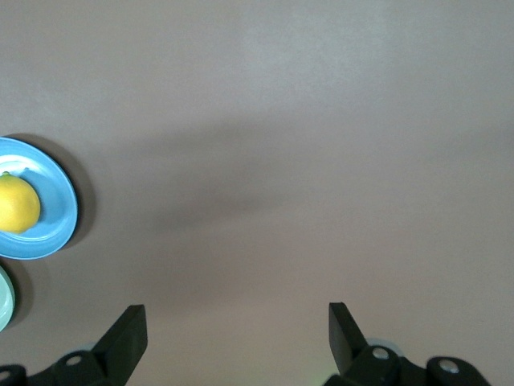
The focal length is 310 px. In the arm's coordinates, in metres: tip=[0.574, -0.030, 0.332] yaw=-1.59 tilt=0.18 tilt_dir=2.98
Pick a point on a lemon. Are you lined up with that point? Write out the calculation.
Lemon: at (20, 207)
Where the gripper would land: (254, 171)
Gap right in the picture ~ -0.339 m
Gap up in the picture ~ -0.040 m
Picture right, in the arm's axes = (cos(yaw), sin(yaw)) = (cos(-1.59), sin(-1.59)) = (-0.019, -1.000)
Picture up, in the arm's axes = (-sin(yaw), cos(yaw)) = (1.000, -0.019)
Move = gap right * picture right + gap up * picture up = -0.339 * (-0.019, -1.000) + (-0.040) * (1.000, -0.019) = (-0.034, 0.340) m
Goal = tip + move = (0.574, -0.030) + (-0.034, 0.340) = (0.540, 0.310) m
Distance to move = sqrt((-0.034)**2 + 0.340**2) = 0.342 m
Lined up (within 0.02 m)? 0.342 >= 0.02, so no
